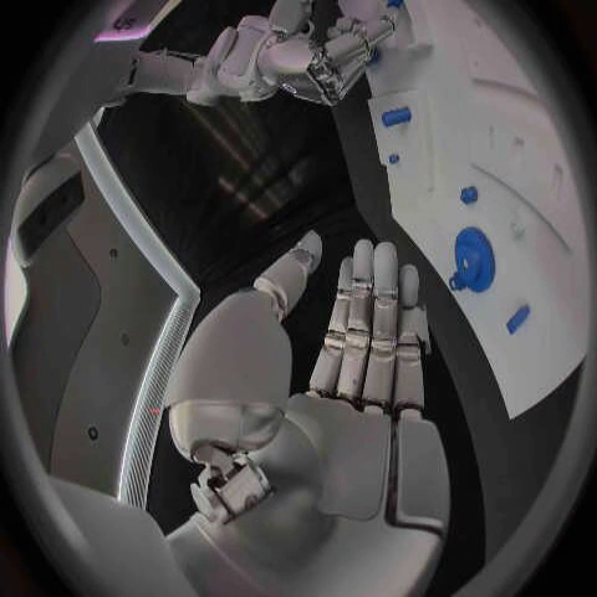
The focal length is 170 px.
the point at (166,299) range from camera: 1.40m
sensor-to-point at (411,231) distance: 0.29m
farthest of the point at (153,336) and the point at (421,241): the point at (153,336)
